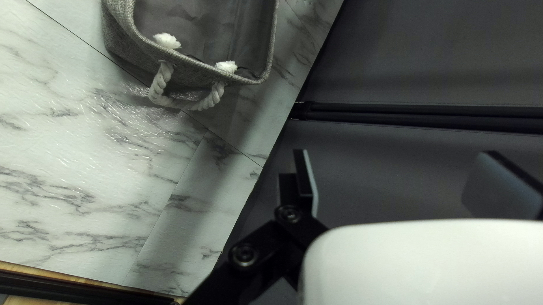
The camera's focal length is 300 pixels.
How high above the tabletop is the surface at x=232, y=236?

0.0 cm.

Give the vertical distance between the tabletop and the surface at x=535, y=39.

36.8 cm.

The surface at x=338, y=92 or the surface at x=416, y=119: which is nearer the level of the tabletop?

The surface at x=338, y=92.

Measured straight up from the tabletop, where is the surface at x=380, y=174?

21.9 cm.

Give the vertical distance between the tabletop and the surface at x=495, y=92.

33.7 cm.

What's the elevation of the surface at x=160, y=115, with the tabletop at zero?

0.0 cm.

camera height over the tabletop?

44.7 cm.

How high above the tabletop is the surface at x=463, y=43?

27.5 cm.

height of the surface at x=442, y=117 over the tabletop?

28.4 cm.

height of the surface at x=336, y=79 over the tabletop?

5.4 cm.

